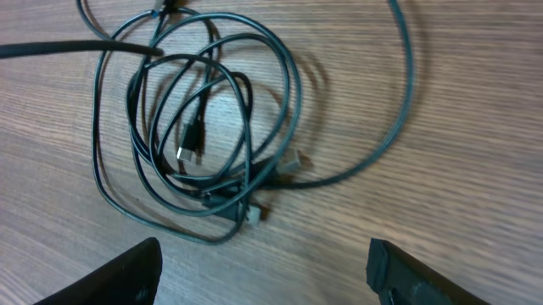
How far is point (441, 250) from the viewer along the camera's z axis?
0.123 metres

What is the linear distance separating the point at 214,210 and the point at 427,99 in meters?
0.126

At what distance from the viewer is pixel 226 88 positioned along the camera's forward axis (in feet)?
0.573

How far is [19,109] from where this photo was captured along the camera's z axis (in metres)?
0.261

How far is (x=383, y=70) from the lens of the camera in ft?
0.459

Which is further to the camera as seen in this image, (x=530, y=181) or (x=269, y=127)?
(x=269, y=127)

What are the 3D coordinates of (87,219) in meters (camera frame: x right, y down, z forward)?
(-0.140, 0.052, 0.211)

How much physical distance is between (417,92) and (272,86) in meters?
0.076

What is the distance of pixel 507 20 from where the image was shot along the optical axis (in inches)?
4.81

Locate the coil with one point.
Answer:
(204,127)

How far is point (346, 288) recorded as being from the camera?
13.7 centimetres

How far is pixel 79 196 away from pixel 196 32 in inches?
6.22

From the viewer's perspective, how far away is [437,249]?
12.4cm

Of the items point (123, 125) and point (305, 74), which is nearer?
point (305, 74)

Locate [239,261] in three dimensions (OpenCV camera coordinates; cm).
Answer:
(-1.7, 6.4, 16.0)

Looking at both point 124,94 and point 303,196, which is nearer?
point 303,196

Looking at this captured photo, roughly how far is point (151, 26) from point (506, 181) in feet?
0.771

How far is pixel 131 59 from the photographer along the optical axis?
0.210 m
